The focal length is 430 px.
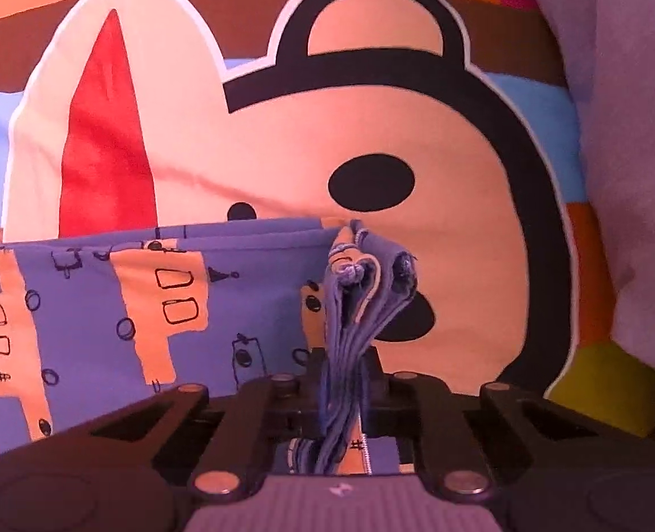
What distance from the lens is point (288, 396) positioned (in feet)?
0.331

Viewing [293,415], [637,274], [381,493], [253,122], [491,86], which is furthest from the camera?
[491,86]

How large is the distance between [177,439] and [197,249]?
127 mm

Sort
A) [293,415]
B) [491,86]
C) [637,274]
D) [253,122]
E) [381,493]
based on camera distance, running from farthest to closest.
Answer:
[491,86] → [253,122] → [637,274] → [293,415] → [381,493]

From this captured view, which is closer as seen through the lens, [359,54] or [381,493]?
[381,493]

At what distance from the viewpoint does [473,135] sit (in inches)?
9.00

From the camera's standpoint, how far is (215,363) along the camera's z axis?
0.627 ft

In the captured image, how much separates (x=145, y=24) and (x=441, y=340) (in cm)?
24.2

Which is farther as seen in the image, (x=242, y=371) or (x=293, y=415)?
(x=242, y=371)

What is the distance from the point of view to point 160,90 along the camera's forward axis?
0.655 ft

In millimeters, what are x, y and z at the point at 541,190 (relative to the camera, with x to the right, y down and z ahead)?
(129, -45, 232)

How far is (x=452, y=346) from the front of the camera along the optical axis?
0.702 feet

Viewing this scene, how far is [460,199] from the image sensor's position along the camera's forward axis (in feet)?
0.734

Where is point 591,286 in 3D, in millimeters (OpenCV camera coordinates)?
(164, 14, 230)

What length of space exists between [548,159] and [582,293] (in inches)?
3.38

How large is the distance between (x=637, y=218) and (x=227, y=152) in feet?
0.661

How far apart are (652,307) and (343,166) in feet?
0.562

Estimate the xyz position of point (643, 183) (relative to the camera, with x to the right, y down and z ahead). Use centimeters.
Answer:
(14.1, -3.6, 15.0)

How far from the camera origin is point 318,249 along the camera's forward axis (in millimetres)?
206

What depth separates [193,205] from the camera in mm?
199

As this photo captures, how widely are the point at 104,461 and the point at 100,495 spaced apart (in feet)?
0.033

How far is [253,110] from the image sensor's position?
8.21 inches

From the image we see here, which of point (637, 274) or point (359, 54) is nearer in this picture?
point (637, 274)
